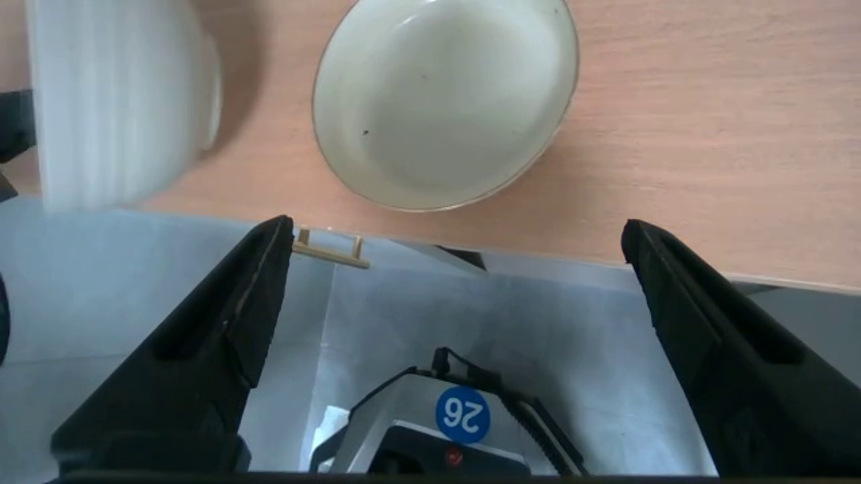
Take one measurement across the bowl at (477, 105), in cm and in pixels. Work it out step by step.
True span ~ 14.3 cm
Opposite edges: (314, 105), (568, 105)
Apparent span = 568 - 314 = 254 px
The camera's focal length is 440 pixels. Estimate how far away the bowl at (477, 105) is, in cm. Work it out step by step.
Distance = focal length * true span / apparent span = 440 * 14.3 / 254 = 24.8 cm
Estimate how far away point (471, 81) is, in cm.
25.7
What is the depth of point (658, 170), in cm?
21.8
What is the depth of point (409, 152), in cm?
26.4
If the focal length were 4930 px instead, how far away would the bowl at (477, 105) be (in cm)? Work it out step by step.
Distance = focal length * true span / apparent span = 4930 * 14.3 / 254 = 277.6 cm
